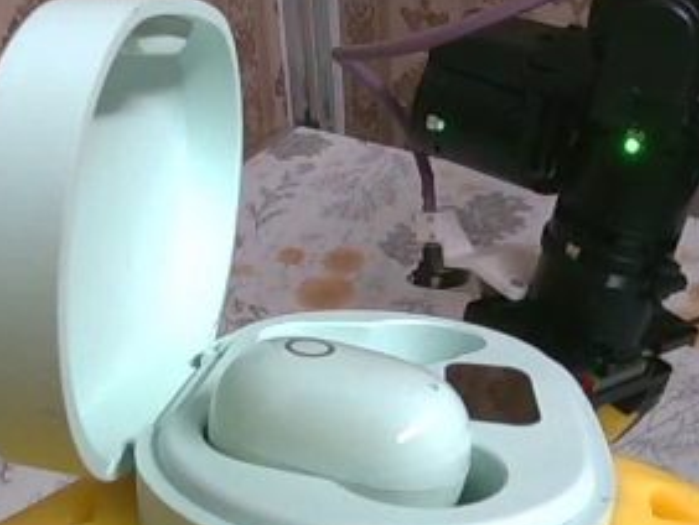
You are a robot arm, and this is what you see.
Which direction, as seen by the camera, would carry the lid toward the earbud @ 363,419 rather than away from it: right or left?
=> Right
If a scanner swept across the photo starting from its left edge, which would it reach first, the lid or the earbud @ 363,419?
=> The lid
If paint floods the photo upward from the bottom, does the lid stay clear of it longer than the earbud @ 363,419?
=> Yes
